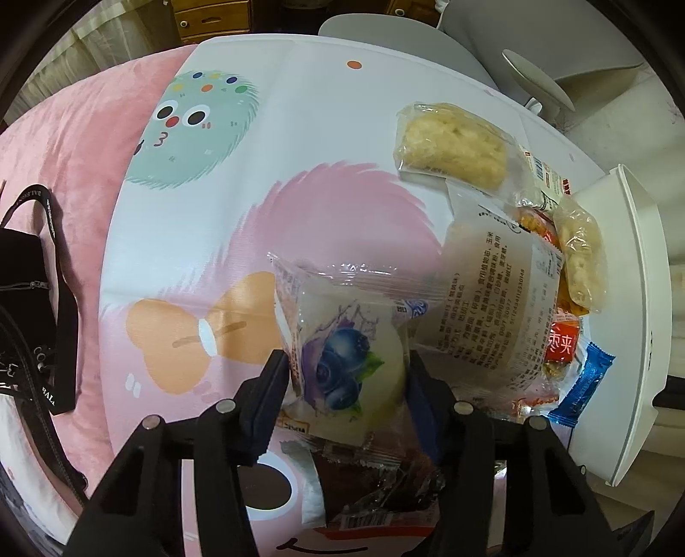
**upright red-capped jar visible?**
no

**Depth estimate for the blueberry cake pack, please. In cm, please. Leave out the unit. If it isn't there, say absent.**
9.4

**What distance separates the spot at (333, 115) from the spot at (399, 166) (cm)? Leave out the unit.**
5.9

